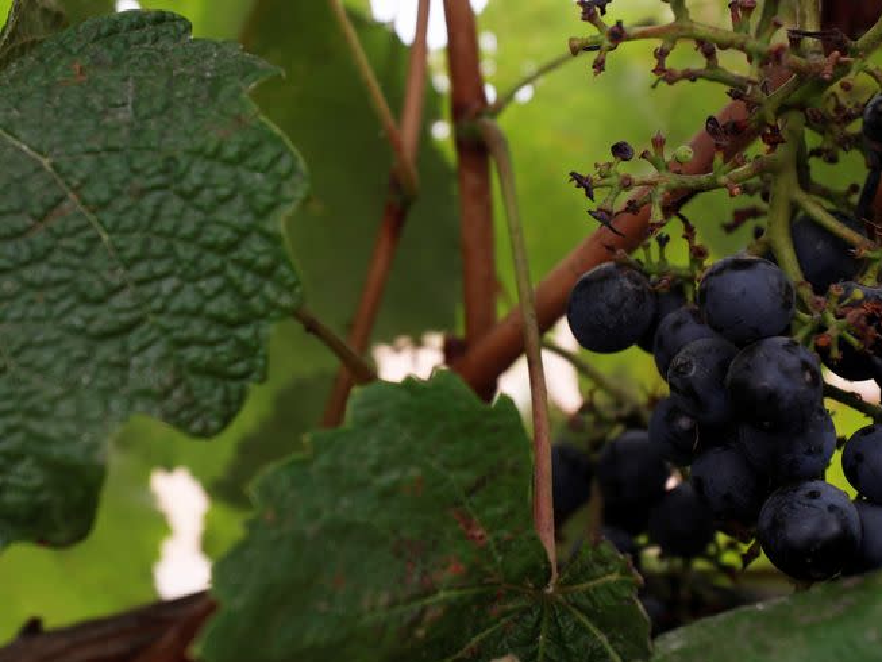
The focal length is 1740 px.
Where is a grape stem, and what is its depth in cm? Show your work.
Position in the image: (534, 349)
Edges: (489, 118), (554, 584)
Size in the image = √((554 - 489)² + (584 - 118)²) = 471 px
True size ≈ 6.9 cm
Distance from the camera = focal length × true size / size in the image = 1740 × 6.9 / 471 = 25.5 cm
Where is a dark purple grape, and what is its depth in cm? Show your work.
Position in the image: (630, 480)
Edges: (627, 530), (634, 430)
Size in the image = √((634 - 627)² + (530 - 430)²) = 100 px
True size ≈ 1.7 cm
Distance from the camera = focal length × true size / size in the image = 1740 × 1.7 / 100 = 29.6 cm
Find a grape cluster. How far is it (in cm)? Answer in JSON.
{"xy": [781, 392], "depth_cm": 21.9}
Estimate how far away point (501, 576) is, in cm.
23.0
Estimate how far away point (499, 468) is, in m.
0.23
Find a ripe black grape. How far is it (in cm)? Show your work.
Position in the image: (809, 530)
Edges: (762, 514), (858, 546)
Size in the image = √((858 - 762)² + (546 - 514)²) = 101 px
True size ≈ 1.3 cm
Distance from the camera = focal length × true size / size in the image = 1740 × 1.3 / 101 = 22.4 cm
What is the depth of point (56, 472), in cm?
22.5
